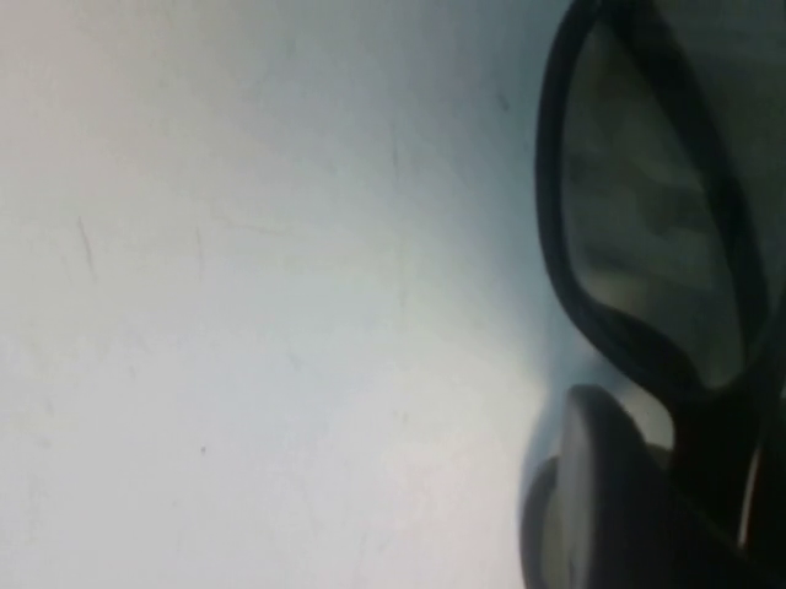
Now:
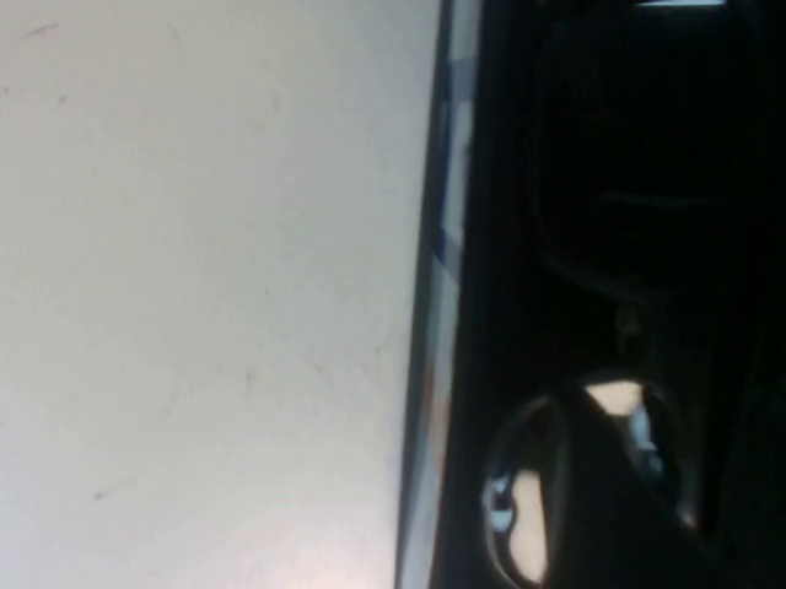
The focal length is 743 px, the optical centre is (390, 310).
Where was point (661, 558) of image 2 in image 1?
on the gripper
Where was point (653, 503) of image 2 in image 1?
on the gripper
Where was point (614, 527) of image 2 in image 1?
on the gripper
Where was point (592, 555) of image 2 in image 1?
on the gripper
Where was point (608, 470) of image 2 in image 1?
on the gripper
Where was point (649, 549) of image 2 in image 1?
on the gripper
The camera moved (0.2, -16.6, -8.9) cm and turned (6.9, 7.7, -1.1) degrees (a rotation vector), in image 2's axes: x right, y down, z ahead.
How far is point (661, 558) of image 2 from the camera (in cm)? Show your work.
Same point in image 1: it moves with the camera, so can't triangulate
Estimated depth ≈ 7.2 cm
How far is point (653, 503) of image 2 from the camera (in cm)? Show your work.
Same point in image 1: it moves with the camera, so can't triangulate
Estimated depth ≈ 8.3 cm
